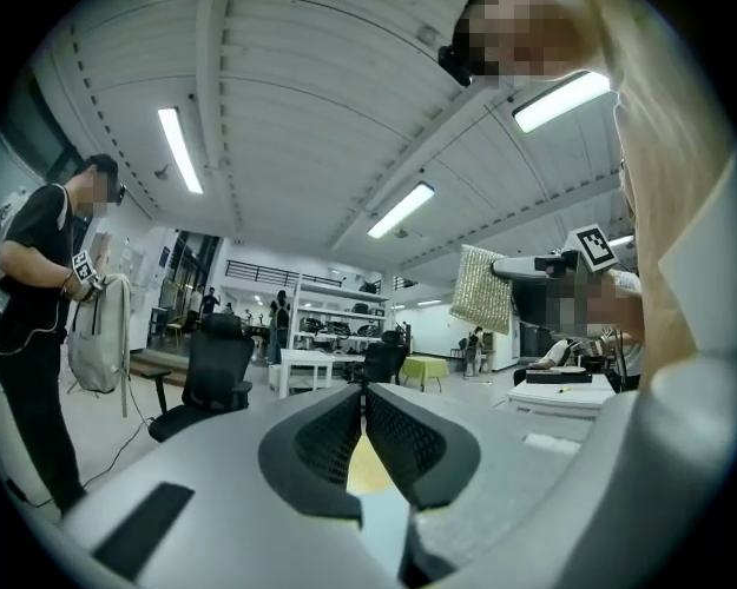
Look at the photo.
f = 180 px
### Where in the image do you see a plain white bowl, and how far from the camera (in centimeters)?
This image doesn't seem to have a plain white bowl in it.

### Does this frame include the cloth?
Yes.

